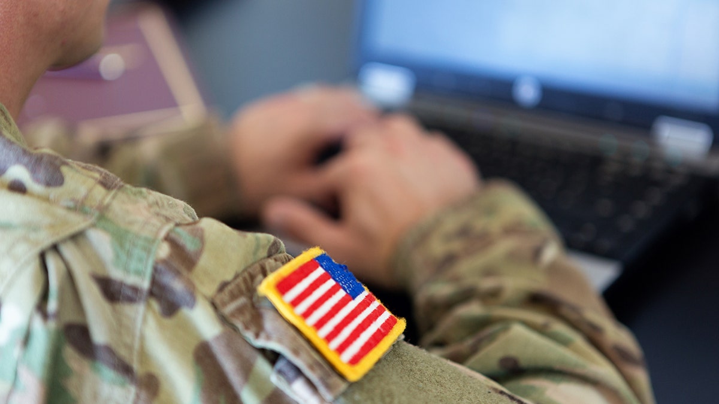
In the depth comparison of the american flag patch and the laptop keyboard, the closer one is the american flag patch.
